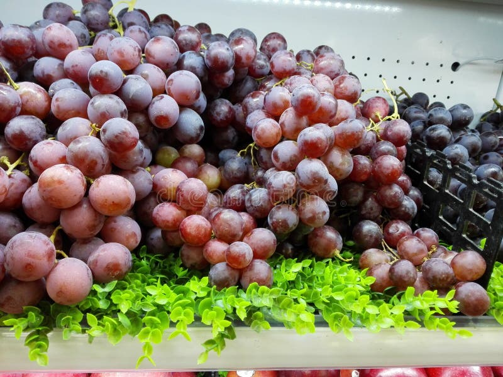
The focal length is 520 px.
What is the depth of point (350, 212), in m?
0.362
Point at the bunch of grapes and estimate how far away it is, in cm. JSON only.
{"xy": [426, 266], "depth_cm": 30.4}
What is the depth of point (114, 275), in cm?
28.2
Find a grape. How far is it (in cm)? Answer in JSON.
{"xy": [29, 256], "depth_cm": 25.6}
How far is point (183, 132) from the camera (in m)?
0.346
